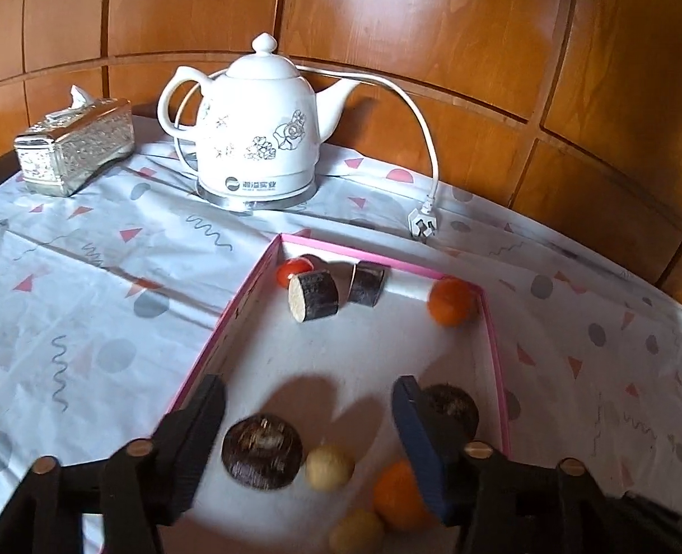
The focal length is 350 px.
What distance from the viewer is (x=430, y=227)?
38.5 centimetres

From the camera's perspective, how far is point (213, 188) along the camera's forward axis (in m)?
0.360

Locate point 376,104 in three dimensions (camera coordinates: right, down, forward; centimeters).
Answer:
(5.4, -24.0, 43.5)

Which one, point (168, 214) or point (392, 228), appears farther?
point (392, 228)

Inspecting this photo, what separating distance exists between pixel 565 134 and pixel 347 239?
1.186ft

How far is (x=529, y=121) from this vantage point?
0.393 meters

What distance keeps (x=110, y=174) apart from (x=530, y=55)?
0.598m

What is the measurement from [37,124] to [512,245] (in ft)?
2.194

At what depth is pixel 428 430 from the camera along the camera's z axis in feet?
0.273

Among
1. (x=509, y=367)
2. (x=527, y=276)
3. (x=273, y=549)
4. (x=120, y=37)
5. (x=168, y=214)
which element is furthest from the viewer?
(x=120, y=37)

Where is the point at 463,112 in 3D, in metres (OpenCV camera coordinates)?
(0.172, -0.225, 0.412)

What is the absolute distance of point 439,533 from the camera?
0.145 m

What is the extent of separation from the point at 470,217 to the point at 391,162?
0.456ft

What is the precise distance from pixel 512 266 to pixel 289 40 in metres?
0.419

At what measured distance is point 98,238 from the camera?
0.943 ft

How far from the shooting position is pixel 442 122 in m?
0.427

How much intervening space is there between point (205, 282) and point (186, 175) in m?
0.221

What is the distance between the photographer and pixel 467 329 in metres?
0.277

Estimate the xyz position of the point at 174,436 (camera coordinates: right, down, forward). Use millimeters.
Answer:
(-40, 39, 70)

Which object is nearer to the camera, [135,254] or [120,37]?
[135,254]

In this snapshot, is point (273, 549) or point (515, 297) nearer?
point (273, 549)

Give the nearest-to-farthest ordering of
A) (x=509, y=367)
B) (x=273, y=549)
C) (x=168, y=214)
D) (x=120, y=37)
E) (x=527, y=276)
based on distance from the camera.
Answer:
(x=273, y=549) < (x=509, y=367) < (x=168, y=214) < (x=527, y=276) < (x=120, y=37)

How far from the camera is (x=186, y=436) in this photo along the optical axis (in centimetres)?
7.2
